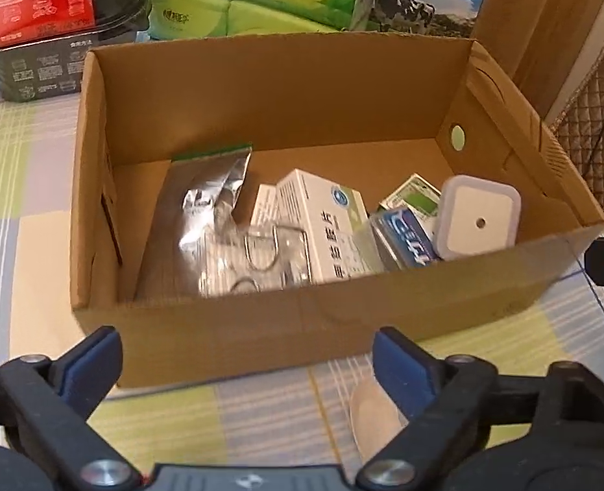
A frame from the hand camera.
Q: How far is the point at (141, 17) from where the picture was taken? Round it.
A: 43 centimeters.
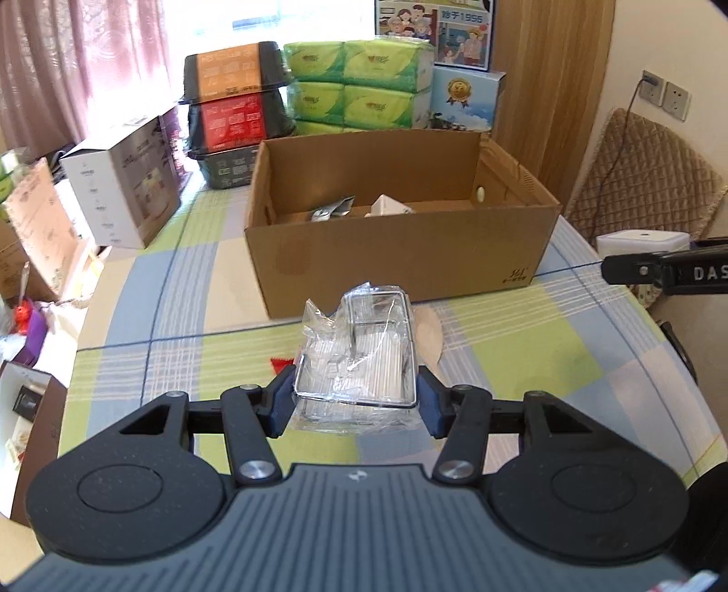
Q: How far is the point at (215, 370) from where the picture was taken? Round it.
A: 33 centimeters.
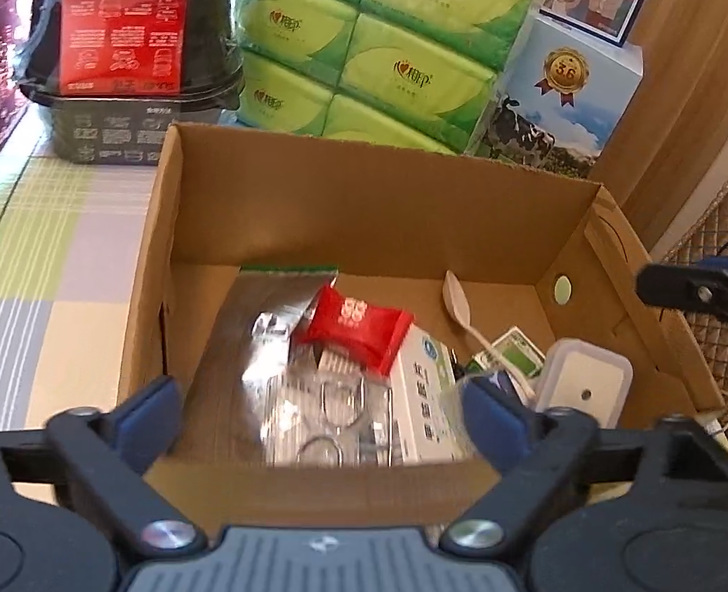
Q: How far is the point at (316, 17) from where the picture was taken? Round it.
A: 41 centimeters.
